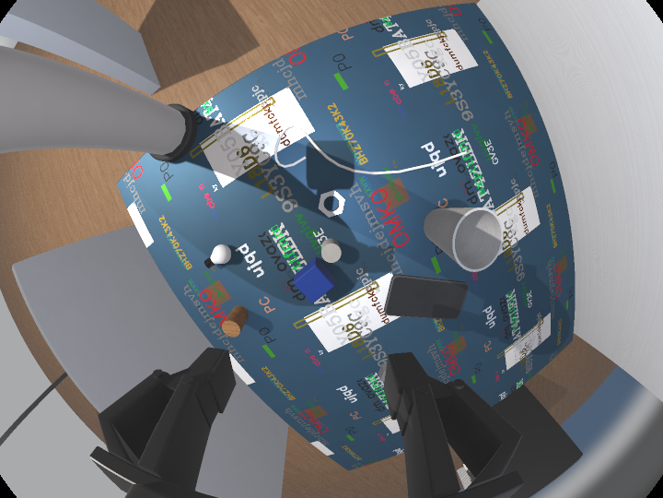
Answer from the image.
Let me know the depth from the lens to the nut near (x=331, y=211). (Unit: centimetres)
32.5 cm
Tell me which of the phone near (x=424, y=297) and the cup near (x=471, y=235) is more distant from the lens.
the phone
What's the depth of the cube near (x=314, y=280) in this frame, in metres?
0.323 m
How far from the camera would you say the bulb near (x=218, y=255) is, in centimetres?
32.2 cm
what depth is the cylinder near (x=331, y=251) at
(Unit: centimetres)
32.1 cm
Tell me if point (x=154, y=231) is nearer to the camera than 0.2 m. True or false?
false
